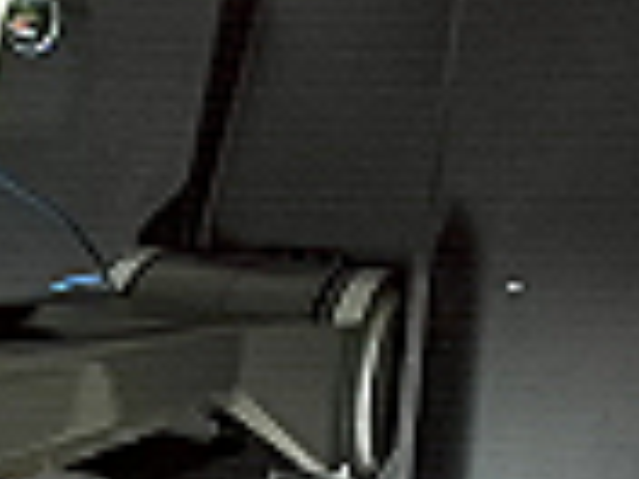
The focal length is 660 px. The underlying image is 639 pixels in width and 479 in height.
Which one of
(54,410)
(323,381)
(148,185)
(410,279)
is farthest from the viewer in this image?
(148,185)

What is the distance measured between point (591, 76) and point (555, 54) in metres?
0.027

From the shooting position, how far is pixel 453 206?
0.405 meters

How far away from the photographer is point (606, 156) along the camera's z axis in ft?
1.255

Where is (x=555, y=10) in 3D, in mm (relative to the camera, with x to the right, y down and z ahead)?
(150, -146, 403)

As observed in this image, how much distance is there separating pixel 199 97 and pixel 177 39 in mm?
56

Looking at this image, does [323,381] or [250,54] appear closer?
[323,381]

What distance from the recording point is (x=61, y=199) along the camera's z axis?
1.782 ft

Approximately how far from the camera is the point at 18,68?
0.586 meters

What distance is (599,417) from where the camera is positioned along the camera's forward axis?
1.197ft

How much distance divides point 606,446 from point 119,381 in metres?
0.281

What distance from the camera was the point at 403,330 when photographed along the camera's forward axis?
364 mm

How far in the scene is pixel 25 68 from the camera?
0.582 meters

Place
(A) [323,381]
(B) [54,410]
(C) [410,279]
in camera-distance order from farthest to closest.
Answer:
1. (C) [410,279]
2. (A) [323,381]
3. (B) [54,410]

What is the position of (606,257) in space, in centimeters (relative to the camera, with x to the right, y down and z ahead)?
(17.0, 1.1, 37.5)

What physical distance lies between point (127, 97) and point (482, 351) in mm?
340

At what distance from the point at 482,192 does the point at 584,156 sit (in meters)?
0.065

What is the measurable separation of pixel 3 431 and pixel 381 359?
0.204m

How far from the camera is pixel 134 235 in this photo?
504mm

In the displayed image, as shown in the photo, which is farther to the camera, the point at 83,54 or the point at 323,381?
the point at 83,54

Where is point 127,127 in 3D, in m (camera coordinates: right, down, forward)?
(-0.148, -0.088, 0.529)

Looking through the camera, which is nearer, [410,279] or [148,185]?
[410,279]

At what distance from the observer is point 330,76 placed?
1.657 feet
